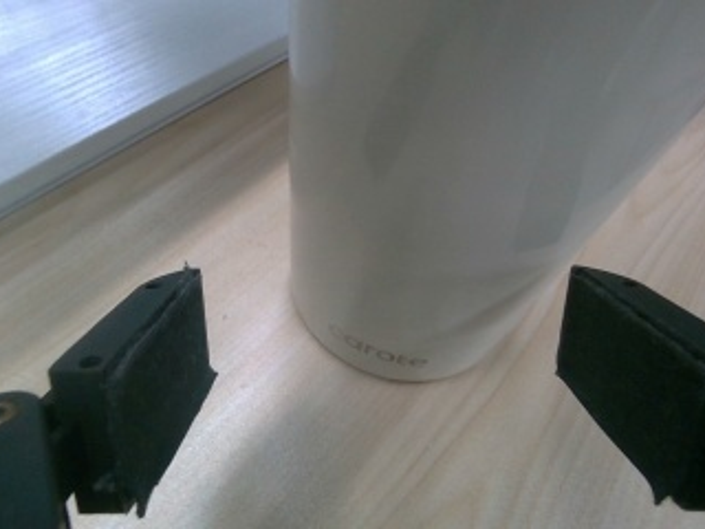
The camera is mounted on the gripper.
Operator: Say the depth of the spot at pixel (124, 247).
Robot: About 17.2 centimeters.
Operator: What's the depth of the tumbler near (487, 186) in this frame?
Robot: 8.8 centimeters.
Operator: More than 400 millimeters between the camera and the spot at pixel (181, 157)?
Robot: No.
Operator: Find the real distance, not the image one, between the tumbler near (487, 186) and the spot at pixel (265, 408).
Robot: About 9.8 centimeters.
